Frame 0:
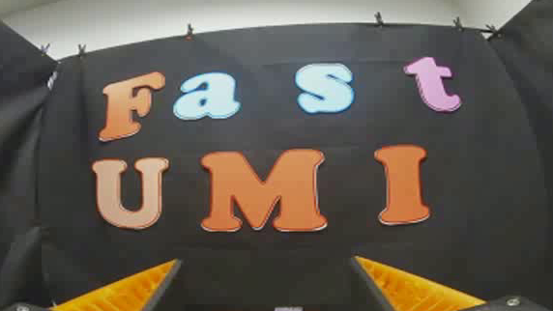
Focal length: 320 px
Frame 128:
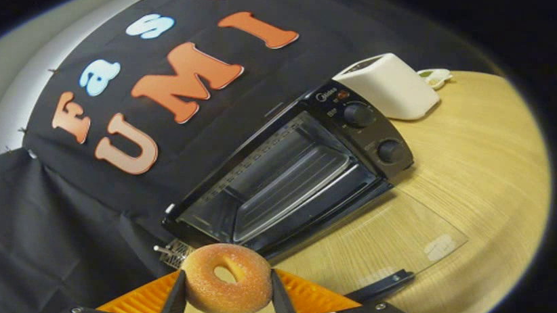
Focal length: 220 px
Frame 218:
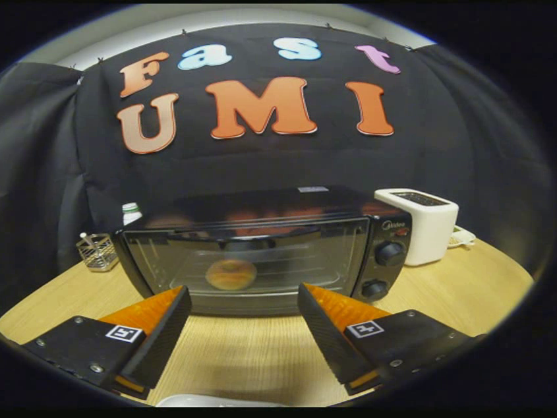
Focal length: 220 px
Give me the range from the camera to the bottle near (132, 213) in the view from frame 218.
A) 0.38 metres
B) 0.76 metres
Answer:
A
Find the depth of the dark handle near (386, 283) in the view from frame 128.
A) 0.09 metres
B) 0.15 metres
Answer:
B
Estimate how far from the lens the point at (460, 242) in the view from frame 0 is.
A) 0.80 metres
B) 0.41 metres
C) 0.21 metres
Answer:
A
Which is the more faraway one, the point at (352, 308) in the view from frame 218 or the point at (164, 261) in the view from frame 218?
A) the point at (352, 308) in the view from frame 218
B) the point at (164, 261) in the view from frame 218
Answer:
B
